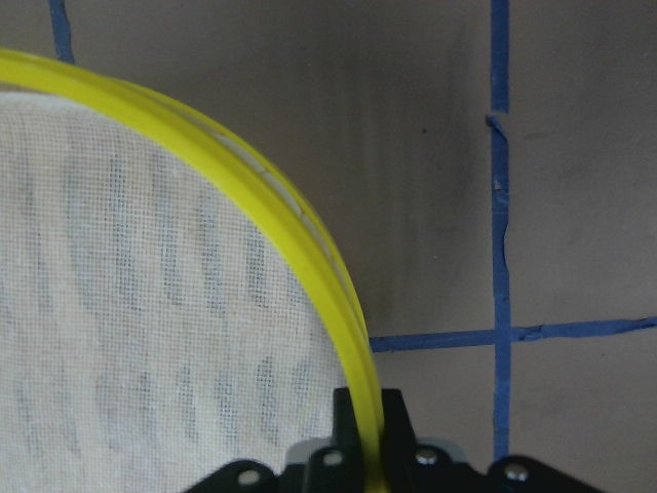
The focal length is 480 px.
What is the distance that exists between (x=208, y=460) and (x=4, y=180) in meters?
0.12

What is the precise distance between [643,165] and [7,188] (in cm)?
31.2

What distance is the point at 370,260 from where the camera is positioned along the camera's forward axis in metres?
0.29

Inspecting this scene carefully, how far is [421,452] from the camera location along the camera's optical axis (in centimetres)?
11.5

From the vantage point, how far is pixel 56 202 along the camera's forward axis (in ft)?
0.50

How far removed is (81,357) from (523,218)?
0.782 feet

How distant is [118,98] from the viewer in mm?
113

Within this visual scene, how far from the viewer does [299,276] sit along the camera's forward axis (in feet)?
0.40

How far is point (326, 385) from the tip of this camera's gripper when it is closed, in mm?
17

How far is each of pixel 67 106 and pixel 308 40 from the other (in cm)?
15.7

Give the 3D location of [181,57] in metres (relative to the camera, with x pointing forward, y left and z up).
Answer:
(0.266, 0.083, 0.106)

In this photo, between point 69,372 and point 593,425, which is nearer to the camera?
point 69,372

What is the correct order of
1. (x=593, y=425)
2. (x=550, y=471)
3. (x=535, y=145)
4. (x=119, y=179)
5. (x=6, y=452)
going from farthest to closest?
1. (x=593, y=425)
2. (x=535, y=145)
3. (x=6, y=452)
4. (x=119, y=179)
5. (x=550, y=471)

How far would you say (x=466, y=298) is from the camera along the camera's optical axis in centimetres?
29.1

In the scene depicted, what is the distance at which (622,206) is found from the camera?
0.922 ft

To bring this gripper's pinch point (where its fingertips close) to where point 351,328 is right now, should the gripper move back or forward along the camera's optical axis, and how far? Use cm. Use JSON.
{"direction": "back", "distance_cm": 3.4}

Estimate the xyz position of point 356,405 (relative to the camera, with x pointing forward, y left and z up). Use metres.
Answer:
(0.129, -0.007, -0.043)

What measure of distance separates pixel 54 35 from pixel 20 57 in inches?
7.21

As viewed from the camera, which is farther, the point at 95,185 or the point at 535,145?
the point at 535,145

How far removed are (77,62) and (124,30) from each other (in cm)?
3.3

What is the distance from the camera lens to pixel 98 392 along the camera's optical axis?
0.17m

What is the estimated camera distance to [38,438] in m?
0.17

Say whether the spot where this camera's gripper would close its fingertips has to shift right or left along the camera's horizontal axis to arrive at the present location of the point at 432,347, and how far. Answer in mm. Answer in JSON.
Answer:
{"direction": "right", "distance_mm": 52}

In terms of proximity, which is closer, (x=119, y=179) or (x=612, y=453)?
(x=119, y=179)

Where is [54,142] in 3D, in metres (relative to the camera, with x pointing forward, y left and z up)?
(0.146, 0.085, 0.032)

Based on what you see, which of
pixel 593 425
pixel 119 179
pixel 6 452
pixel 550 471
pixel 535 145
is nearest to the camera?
pixel 550 471

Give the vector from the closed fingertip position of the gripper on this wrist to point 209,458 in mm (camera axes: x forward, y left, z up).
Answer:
(12, 55, -19)
